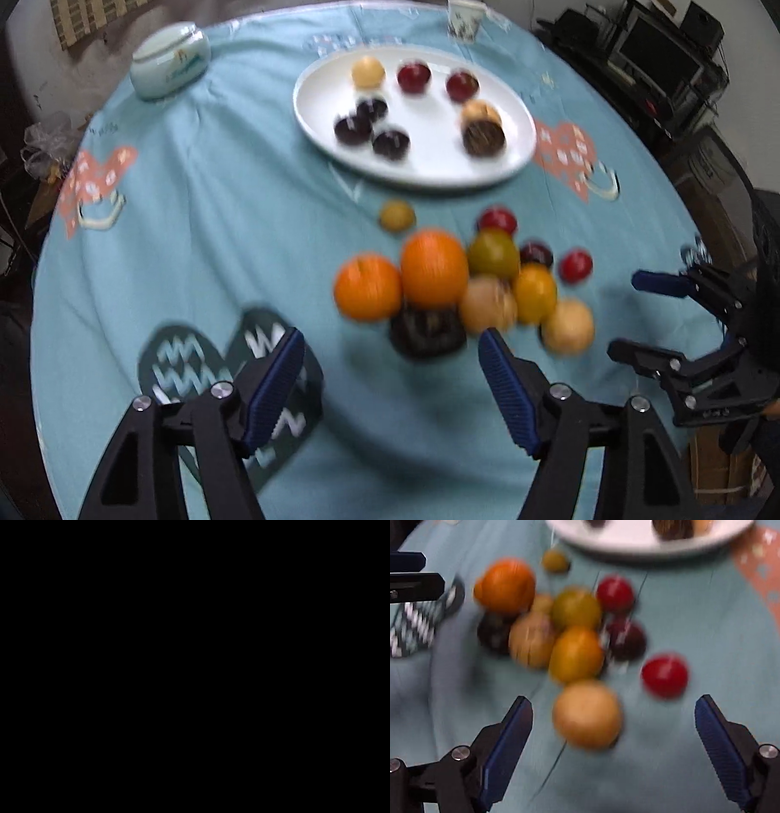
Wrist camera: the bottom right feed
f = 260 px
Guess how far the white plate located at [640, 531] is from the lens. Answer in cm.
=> about 26.2 cm
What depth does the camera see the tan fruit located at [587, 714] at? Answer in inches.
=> about 5.9 in
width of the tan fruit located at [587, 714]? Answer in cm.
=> about 4.5 cm
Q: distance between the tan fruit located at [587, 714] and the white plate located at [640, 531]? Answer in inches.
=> about 7.7 in
